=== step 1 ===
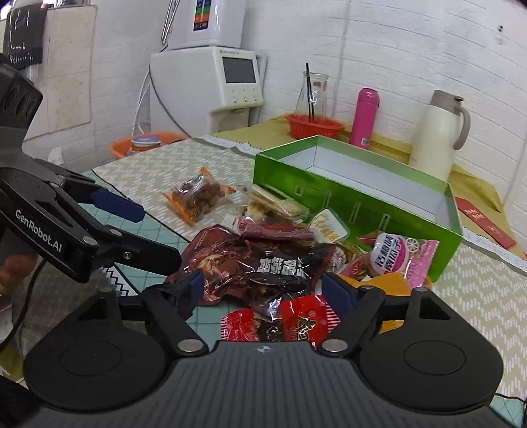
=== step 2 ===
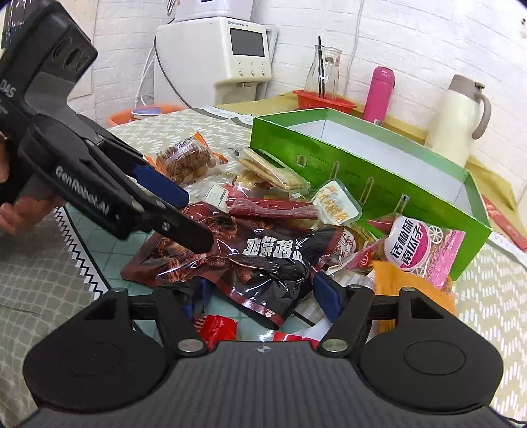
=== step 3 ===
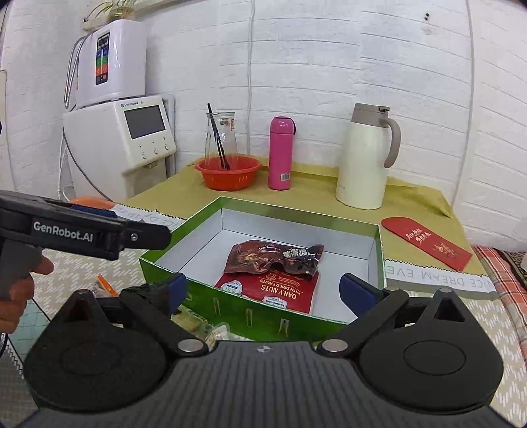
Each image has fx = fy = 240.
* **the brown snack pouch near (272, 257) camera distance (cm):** 35.1
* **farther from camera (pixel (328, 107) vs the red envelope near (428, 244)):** pixel (328, 107)
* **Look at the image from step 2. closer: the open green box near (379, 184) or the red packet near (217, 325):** red packet
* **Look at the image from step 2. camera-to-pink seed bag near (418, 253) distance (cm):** 16.0
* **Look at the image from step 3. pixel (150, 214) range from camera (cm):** 50.5
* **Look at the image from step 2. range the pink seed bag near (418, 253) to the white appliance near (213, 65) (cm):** 75.3
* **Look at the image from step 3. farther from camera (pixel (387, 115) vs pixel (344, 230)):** pixel (387, 115)
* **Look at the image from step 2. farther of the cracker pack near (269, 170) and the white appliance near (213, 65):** white appliance
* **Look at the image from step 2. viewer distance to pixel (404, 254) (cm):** 16.2
